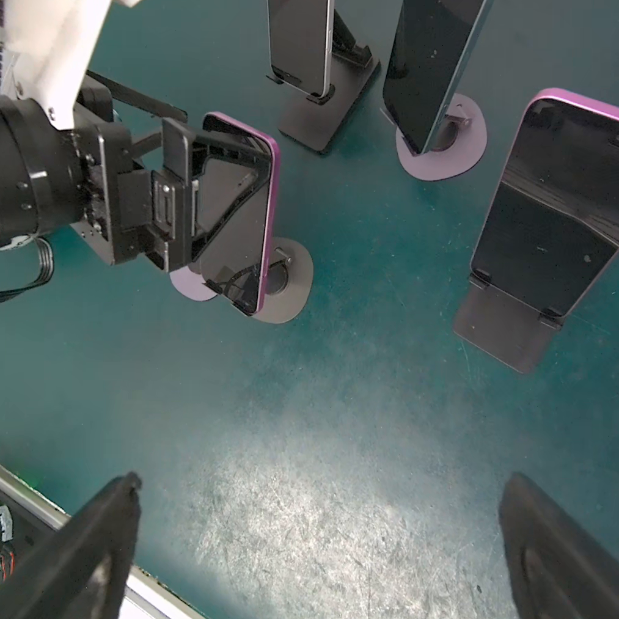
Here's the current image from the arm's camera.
### Would you say the round-based phone stand at pixel (442, 164) is less than 820 mm from the gripper's fingertips? (Y/N)
Y

### Is moving up or moving down in the wrist cam view what aims the gripper at the purple phone at pixel (597, 161)? Answer in a sentence.
Head up to aim at the purple phone at pixel (597, 161).

### Along the gripper's pointing direction, how far is the fingertip plane from the purple phone at pixel (597, 161)? Roughly is fine. Tell me briefly.
Approx. 136 mm.

### Which direction, left or right, aligns the end effector with the purple phone at pixel (597, 161)? Tell me briefly.
Right, judging by the image.

